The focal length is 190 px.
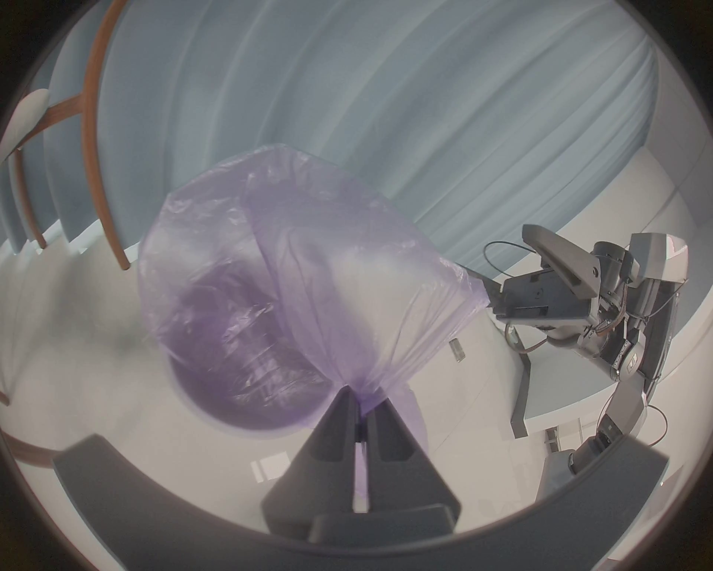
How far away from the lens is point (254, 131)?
0.880 ft

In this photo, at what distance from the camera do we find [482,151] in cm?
41.5

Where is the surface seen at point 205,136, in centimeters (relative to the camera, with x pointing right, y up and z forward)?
(-25.4, 24.9, 21.5)

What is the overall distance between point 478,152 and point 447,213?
0.848 ft

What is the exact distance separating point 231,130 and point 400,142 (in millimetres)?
344

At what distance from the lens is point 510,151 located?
0.434 metres

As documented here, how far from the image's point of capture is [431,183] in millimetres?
513

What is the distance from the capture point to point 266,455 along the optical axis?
271 mm

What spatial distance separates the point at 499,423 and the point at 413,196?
1251mm

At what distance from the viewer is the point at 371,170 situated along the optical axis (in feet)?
1.408

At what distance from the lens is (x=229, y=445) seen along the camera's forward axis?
0.248 m

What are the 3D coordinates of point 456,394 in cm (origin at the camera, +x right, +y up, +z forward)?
(43.2, -47.2, 71.1)

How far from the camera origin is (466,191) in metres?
0.574

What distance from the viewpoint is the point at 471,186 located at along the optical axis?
0.559 m

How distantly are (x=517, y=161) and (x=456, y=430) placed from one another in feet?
3.390

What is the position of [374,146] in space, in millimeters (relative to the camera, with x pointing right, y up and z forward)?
(38, 319, 380)

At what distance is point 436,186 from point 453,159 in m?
0.095
